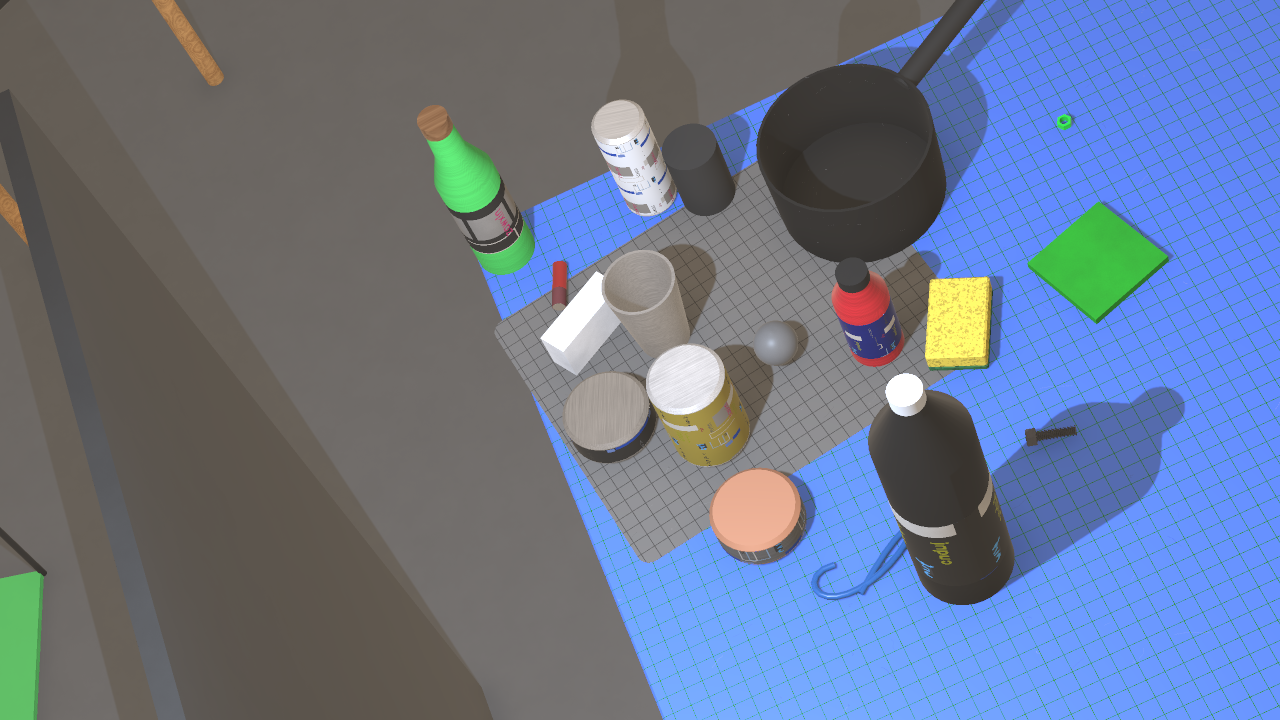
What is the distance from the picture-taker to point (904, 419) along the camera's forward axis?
2.060 meters

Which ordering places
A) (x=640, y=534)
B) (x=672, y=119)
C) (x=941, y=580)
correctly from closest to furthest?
(x=941, y=580)
(x=640, y=534)
(x=672, y=119)

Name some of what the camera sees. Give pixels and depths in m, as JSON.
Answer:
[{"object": "bottle", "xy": [866, 314], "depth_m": 2.355}]

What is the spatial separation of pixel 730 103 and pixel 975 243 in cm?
132.8

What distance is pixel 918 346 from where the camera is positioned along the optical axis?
243.0cm

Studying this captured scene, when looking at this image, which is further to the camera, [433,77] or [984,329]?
[433,77]

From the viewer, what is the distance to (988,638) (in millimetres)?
2264

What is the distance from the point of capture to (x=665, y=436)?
2453 mm

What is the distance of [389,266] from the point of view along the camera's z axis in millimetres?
3773

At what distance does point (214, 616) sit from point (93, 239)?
0.401 meters

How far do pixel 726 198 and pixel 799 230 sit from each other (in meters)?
0.108

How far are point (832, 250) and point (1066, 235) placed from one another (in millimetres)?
221

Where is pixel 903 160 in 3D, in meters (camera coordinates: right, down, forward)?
(0.257, -0.195, 2.536)

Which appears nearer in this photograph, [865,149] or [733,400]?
[733,400]

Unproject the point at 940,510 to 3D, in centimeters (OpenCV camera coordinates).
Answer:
(24.7, 12.4, 213.2)

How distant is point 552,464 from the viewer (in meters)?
3.530

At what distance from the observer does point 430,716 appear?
9.567 ft

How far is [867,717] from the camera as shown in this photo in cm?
225.7
